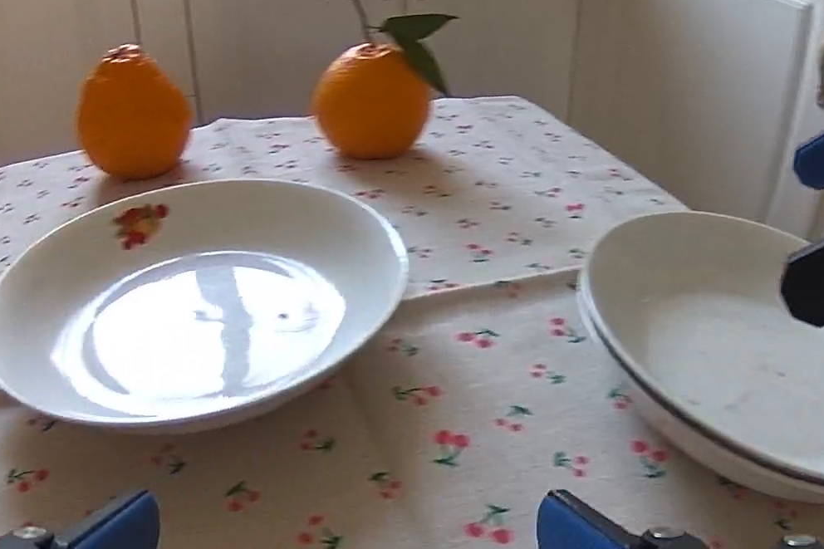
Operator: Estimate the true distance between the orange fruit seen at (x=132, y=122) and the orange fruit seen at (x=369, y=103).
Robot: about 15.5 centimetres
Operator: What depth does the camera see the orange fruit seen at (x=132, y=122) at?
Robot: about 36.6 centimetres
